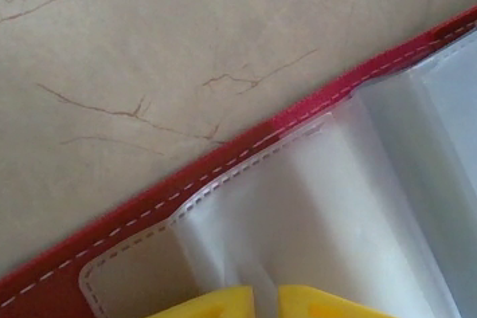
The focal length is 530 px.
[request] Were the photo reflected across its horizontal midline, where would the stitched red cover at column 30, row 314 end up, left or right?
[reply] left
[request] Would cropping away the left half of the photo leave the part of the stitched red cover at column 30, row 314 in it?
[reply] no
